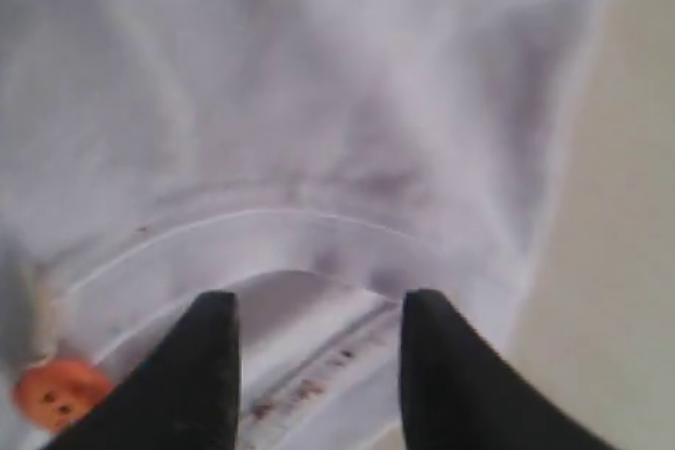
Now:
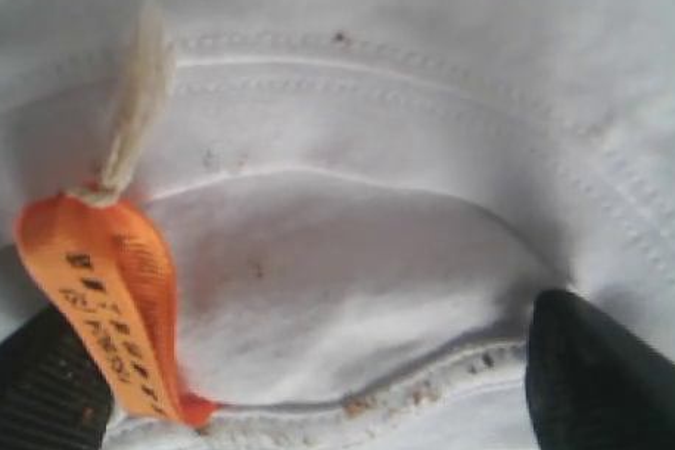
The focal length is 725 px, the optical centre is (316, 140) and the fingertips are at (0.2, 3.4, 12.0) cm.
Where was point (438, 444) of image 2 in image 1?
[352, 424]
